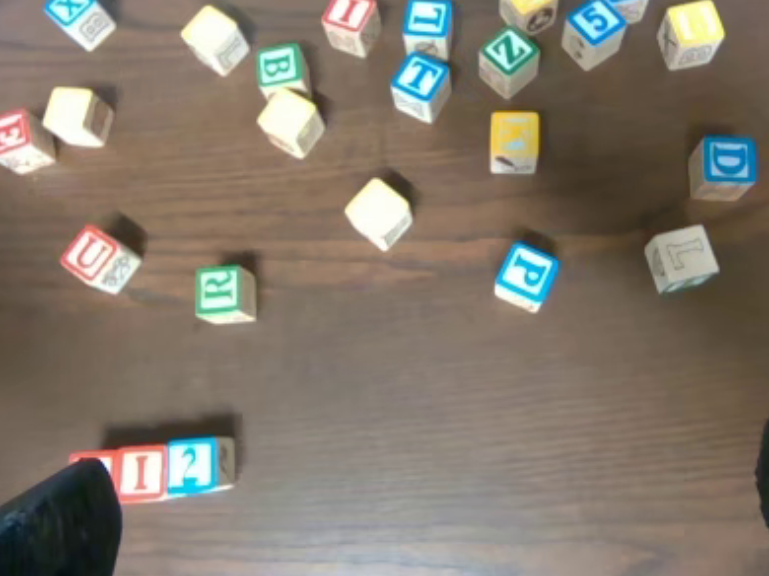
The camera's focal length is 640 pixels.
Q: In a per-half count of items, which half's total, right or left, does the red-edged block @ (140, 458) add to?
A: left
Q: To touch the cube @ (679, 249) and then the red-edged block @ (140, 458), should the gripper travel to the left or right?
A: left
